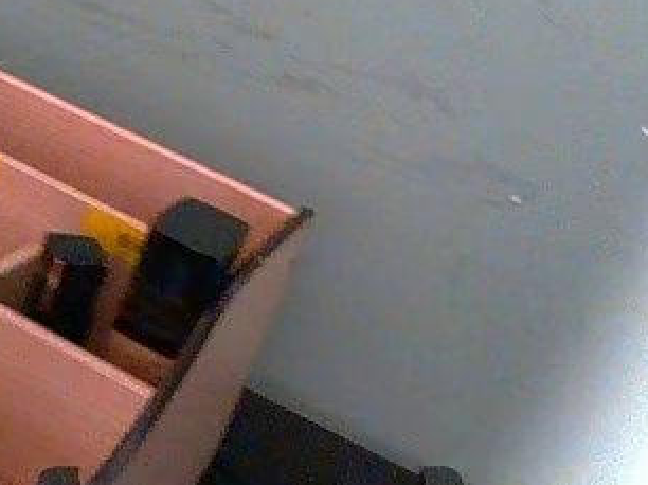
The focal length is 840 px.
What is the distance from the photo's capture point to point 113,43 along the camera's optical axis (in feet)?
1.429

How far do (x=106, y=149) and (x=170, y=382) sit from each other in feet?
0.475

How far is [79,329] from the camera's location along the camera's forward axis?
283mm

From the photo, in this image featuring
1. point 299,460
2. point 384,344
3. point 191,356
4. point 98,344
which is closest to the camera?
point 191,356

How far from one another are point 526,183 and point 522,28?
0.073 meters

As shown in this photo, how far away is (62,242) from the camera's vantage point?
0.905 ft

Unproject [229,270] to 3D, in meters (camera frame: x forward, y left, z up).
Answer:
(0.270, 0.031, -0.009)

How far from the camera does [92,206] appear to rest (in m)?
0.304

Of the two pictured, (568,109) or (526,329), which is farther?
(526,329)

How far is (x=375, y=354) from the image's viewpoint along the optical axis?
0.460 m

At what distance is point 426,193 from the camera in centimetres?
42.7

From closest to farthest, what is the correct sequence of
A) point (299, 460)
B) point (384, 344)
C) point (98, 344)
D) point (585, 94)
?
point (98, 344) → point (585, 94) → point (299, 460) → point (384, 344)

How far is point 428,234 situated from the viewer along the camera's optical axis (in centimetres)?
43.4

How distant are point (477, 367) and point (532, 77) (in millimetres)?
151

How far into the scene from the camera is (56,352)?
253 millimetres

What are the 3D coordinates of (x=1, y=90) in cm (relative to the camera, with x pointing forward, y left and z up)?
(35.9, 14.5, 6.9)

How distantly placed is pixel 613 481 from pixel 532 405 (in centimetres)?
5.7

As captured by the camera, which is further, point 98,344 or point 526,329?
point 526,329

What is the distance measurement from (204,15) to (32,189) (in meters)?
0.155

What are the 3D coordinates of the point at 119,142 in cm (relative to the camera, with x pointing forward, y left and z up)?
(35.2, 8.8, 4.3)

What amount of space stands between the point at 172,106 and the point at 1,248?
149 mm

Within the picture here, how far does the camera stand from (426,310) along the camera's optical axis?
44.7 cm

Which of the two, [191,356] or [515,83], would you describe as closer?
[191,356]
